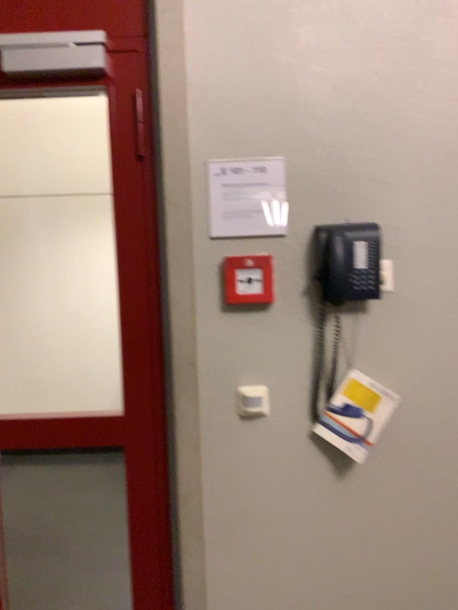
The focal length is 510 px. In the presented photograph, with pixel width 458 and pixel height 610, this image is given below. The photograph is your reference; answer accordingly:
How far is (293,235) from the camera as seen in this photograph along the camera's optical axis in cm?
144

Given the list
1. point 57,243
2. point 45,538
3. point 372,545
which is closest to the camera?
point 372,545

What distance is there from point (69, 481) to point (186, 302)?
9.00 feet

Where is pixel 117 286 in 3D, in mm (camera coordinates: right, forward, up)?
(-324, 1494, 36)

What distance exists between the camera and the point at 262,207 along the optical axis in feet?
4.70

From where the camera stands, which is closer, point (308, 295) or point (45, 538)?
point (308, 295)

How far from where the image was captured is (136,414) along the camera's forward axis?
1.53 metres

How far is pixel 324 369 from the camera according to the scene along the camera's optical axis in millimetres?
1456

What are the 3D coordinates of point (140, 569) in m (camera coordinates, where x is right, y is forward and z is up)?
(-0.27, 1.56, -0.83)

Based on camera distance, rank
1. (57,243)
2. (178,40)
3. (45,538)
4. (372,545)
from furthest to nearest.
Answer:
(57,243), (45,538), (372,545), (178,40)

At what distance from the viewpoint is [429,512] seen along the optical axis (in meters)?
1.50

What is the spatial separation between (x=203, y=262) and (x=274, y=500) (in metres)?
0.72

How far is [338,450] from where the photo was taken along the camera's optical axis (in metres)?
1.48

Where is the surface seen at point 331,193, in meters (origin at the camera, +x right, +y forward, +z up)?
(0.29, 1.44, 0.30)

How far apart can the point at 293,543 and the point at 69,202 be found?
3386mm

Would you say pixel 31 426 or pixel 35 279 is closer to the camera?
pixel 31 426

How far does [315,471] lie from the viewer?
1.49 metres

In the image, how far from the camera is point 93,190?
415cm

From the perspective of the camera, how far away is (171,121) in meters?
1.41

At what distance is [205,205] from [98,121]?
3.07 metres

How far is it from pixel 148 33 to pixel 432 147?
2.76 ft

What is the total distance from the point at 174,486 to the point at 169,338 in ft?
1.41

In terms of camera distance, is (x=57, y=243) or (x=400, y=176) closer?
(x=400, y=176)
